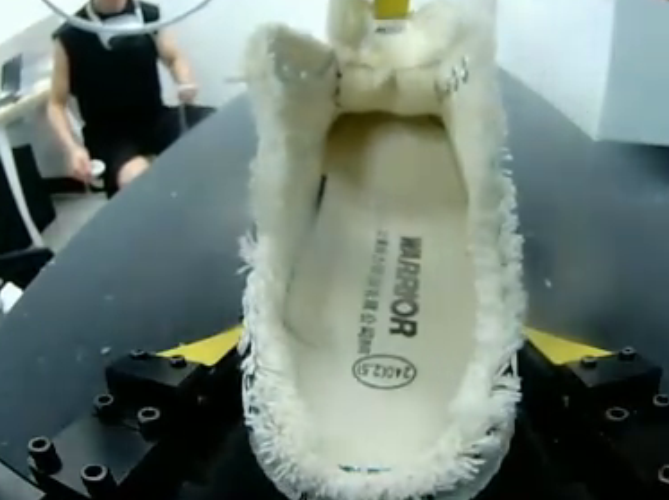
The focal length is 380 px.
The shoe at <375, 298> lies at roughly 4.9 in from the camera.
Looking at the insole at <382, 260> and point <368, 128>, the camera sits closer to the insole at <382, 260>.
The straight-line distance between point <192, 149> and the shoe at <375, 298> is 10.2 in.
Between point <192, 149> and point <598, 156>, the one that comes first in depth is point <598, 156>.
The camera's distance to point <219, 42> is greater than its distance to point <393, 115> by 47.9 in.
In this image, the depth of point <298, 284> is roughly 5.0 in.
